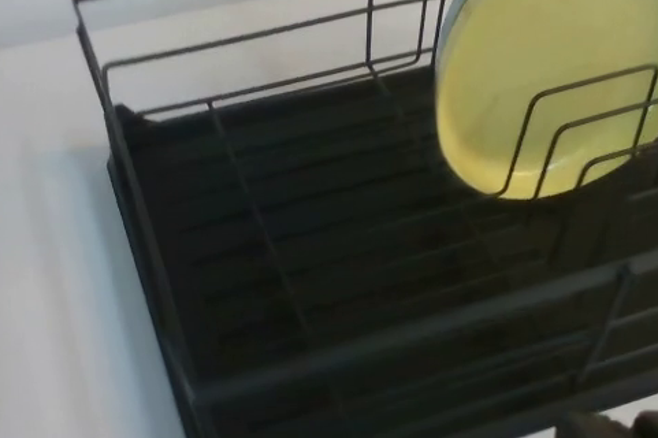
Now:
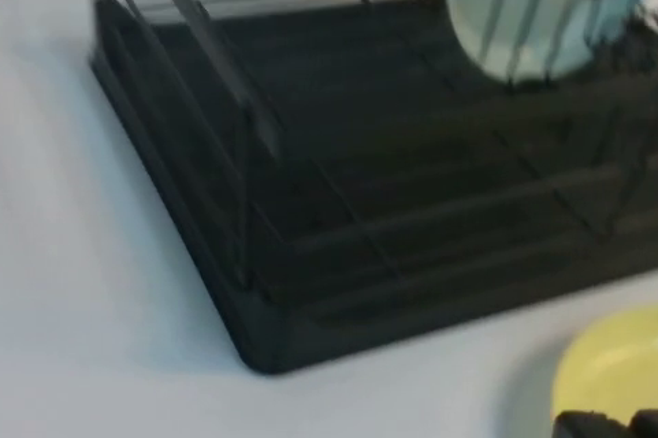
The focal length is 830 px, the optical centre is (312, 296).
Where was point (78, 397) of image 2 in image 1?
out of view
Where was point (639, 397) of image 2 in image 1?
out of view
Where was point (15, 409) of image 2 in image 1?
out of view
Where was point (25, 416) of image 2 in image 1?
out of view
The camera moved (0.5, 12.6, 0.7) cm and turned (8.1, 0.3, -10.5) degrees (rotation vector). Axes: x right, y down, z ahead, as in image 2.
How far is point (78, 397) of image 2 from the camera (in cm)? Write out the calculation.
In image 1: out of view, so can't triangulate
Estimated depth ≈ 40.5 cm
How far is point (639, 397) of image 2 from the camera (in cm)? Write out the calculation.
In image 1: out of view, so can't triangulate
Estimated depth ≈ 42.0 cm
